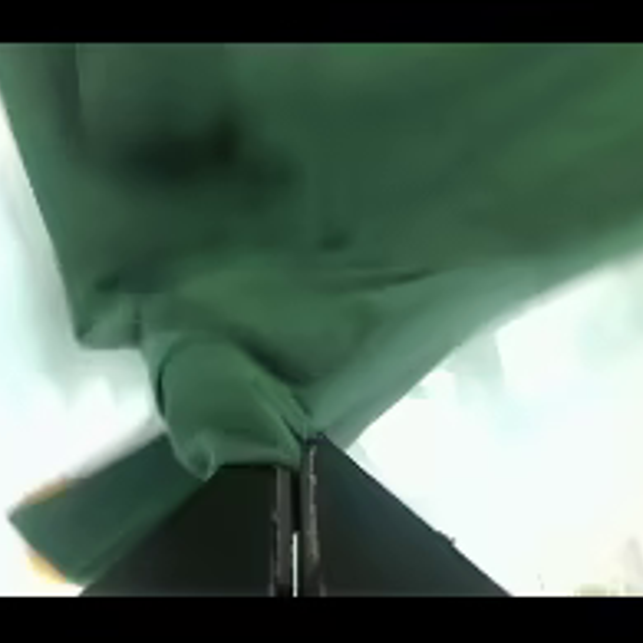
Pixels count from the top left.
farther from lens, the spot at (628, 413) or the spot at (413, 430): spot at (628, 413)
the spot at (578, 374) camera range (cm): 49
the spot at (84, 159) camera depth (cm): 30
camera range gap the spot at (598, 555) over the spot at (21, 361) (cm): 20
camera-to-spot at (443, 469) distance (cm): 44
Euclidean the spot at (84, 159)–the spot at (443, 469) (cm): 25
